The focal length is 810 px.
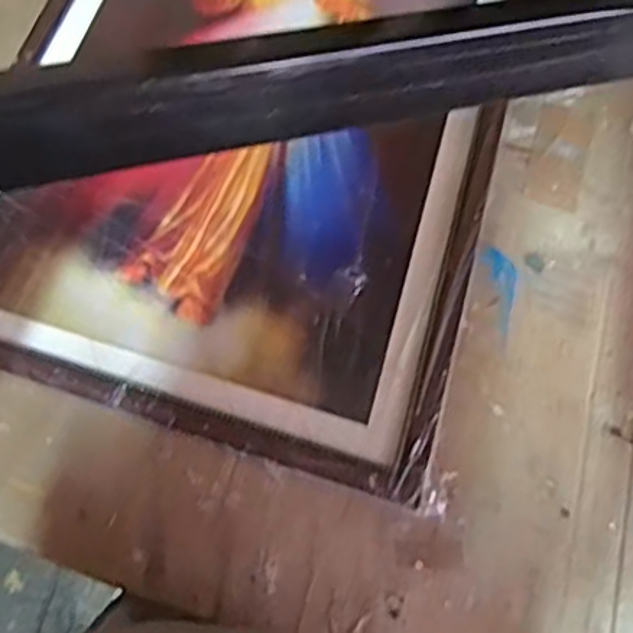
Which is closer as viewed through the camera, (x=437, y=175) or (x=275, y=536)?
(x=275, y=536)

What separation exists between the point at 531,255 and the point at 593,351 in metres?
0.09

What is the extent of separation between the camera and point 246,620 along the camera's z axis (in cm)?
63.0

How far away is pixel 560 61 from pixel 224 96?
0.299 ft

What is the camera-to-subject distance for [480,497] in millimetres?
656

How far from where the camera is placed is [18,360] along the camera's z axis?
0.67 meters

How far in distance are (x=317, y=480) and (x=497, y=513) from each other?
0.14 meters

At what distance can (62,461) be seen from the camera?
662mm

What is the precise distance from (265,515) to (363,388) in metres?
0.12

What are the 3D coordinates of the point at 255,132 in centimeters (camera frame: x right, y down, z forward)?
(-1.4, -4.3, 18.5)

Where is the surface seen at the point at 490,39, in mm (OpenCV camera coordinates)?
(43, -68, 195)

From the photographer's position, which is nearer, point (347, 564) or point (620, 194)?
point (347, 564)

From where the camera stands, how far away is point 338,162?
2.380 ft

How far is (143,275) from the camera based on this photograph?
0.70 metres

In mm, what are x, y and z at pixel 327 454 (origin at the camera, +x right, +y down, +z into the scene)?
(7, 100, 650)

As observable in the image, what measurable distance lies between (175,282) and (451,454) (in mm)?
263

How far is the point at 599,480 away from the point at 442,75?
1.745 feet

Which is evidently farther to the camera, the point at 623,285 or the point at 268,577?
the point at 623,285

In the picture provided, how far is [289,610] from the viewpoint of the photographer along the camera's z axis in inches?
24.86

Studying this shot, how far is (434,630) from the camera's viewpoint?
63.0cm

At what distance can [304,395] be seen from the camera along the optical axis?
663 millimetres
